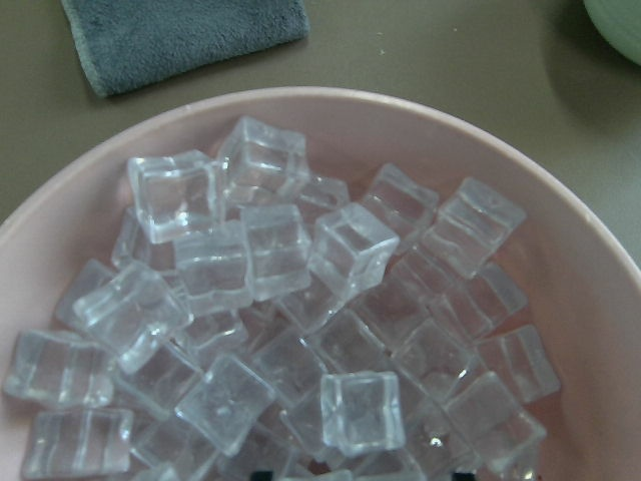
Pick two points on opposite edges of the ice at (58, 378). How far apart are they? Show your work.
Physical span ~ 2.3 cm
Opposite edges: (57, 408), (60, 331)
Apparent span = sqrt((60 - 57)**2 + (408 - 331)**2) = 77 px
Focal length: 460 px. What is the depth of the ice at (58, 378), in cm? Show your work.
Distance from the camera = focal length * physical span / apparent span = 460 * 2.3 / 77 = 13.7 cm
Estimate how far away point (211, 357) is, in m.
0.163
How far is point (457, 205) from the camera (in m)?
0.152
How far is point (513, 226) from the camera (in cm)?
15.3
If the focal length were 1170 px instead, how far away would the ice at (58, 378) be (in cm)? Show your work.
Distance from the camera = focal length * physical span / apparent span = 1170 * 2.3 / 77 = 34.9 cm
